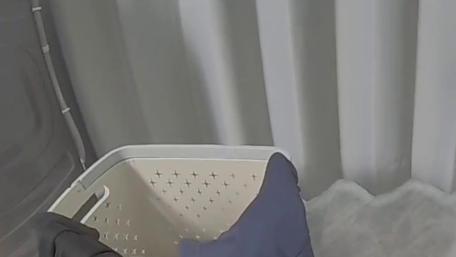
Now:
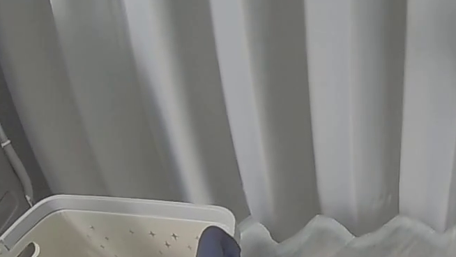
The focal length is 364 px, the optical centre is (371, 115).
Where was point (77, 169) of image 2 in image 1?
[123, 139]
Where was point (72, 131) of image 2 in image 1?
[121, 104]
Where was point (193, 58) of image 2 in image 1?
[240, 37]
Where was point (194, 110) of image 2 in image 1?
[239, 82]
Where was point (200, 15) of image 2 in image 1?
[247, 1]
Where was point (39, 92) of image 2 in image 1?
[94, 68]
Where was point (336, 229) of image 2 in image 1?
[356, 191]
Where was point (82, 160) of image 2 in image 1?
[134, 127]
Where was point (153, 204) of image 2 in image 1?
[216, 148]
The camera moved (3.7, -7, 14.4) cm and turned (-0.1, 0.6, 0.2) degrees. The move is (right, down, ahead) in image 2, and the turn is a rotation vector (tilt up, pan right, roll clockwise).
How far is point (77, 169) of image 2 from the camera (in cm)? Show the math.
Match in image 1: (123, 139)
Lens distortion: too large to triangulate
Estimated depth ~ 79.0 cm
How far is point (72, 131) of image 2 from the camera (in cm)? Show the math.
Match in image 1: (121, 104)
Lens distortion: too large to triangulate
Estimated depth ~ 76.2 cm
